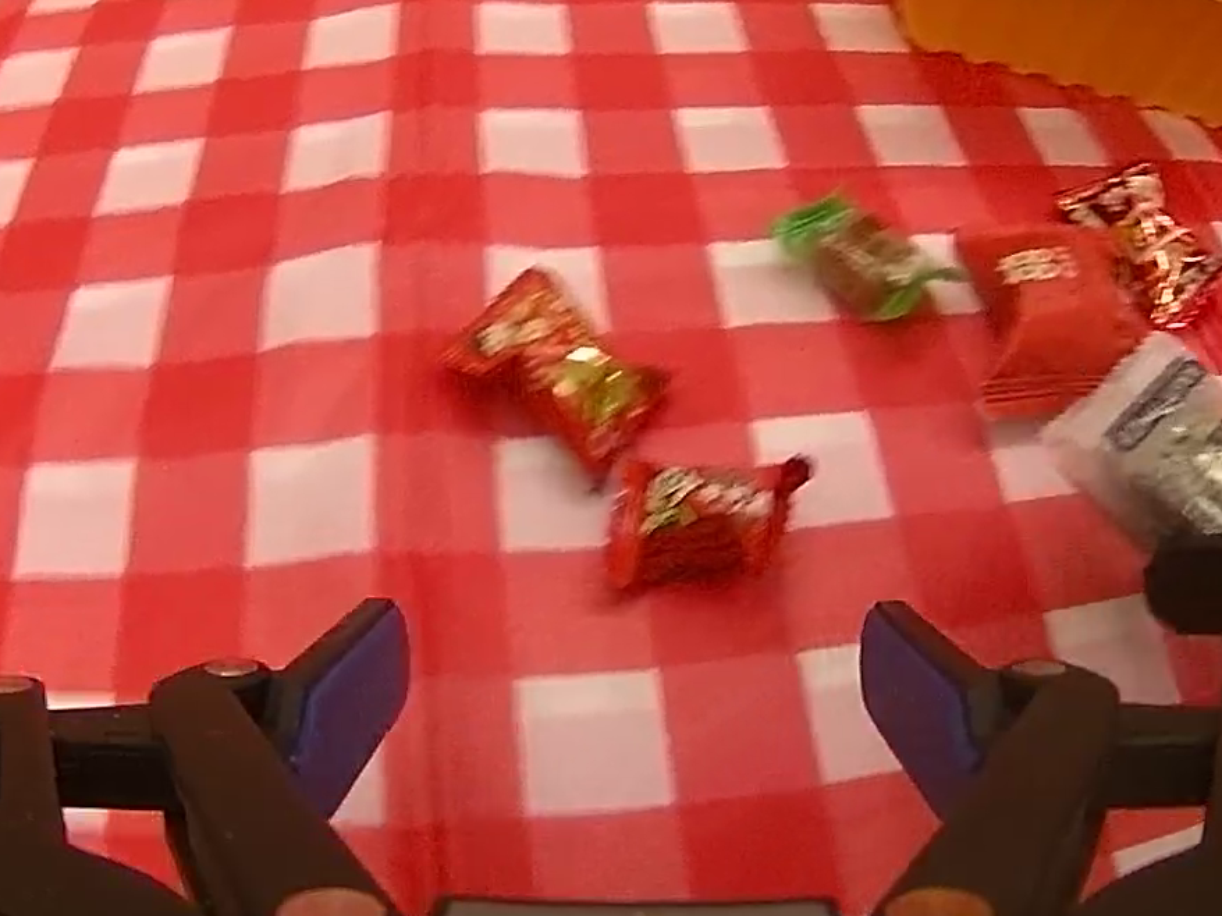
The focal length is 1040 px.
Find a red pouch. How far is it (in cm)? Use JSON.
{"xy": [682, 518], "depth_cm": 19.8}
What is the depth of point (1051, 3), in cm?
28.8
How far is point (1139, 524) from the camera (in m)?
0.181
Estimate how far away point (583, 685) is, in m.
0.193
